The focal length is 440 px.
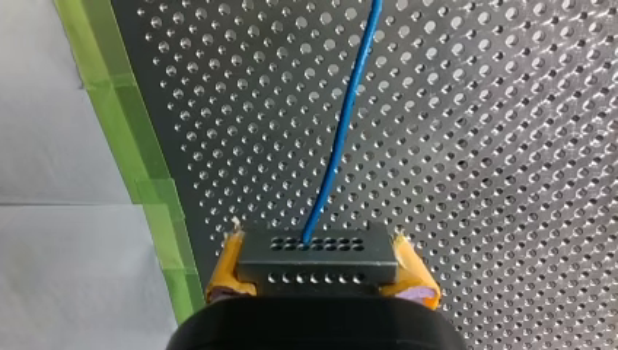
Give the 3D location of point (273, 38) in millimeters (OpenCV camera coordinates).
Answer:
(-31, -122, 362)

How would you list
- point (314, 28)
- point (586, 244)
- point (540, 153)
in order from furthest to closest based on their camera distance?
1. point (586, 244)
2. point (540, 153)
3. point (314, 28)

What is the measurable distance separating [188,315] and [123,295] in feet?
0.266

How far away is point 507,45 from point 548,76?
0.140ft

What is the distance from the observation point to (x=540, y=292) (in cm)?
44.8

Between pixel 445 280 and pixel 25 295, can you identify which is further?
pixel 25 295

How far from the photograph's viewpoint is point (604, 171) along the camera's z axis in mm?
382

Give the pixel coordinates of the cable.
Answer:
(343, 123)

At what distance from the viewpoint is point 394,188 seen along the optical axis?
0.414 meters

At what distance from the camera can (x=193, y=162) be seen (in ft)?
1.382

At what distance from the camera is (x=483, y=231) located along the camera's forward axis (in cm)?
41.9

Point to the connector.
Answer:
[318,253]

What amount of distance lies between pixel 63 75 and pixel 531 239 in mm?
458

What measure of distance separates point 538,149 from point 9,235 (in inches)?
21.86

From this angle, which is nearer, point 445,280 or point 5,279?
point 445,280

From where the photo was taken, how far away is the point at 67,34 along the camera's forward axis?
381mm

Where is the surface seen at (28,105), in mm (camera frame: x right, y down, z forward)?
(-268, -77, 418)

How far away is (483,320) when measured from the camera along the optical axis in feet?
1.528

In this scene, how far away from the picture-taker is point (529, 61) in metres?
0.348
